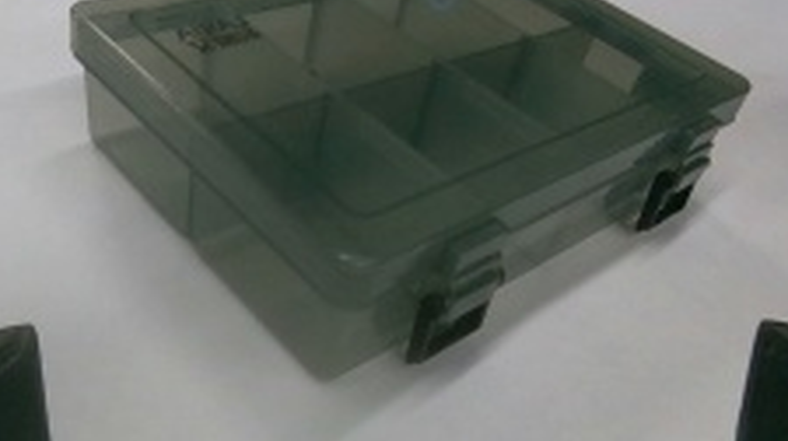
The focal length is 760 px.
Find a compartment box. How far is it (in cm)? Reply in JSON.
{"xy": [285, 127], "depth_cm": 20.6}
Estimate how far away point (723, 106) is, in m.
0.257
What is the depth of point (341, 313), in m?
0.181
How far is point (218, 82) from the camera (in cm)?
21.0
